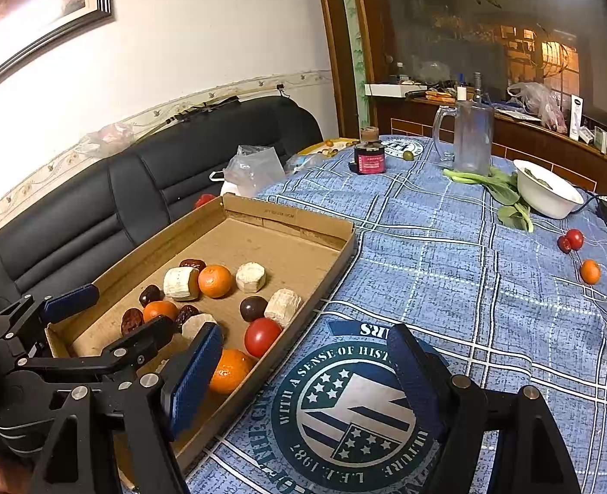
Tell me the distance from the camera to the spot at 528,219.
28.9 cm

Estimate the camera's range to the spot at 214,160.
105.9 cm

Of the spot at 120,201 and the spot at 309,185, which one is farther from the camera?
The spot at 120,201

What's the z-distance of the spot at 352,141 from the camera?
135.1 cm

need distance the spot at 309,185 to the spot at 214,160
79.1 cm

At what distance from the camera does the spot at 304,229 appear?
31.8 cm

